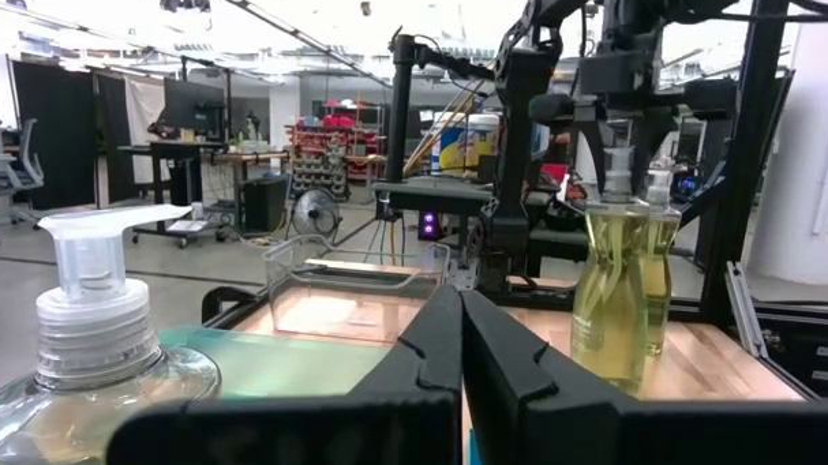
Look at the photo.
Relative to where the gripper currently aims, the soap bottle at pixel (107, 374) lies 10.3 cm left and 2.8 cm down.
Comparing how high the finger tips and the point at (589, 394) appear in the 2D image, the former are higher.
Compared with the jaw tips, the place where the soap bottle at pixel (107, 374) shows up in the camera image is lower.
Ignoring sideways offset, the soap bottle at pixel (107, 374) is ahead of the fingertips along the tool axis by 0.9 cm.
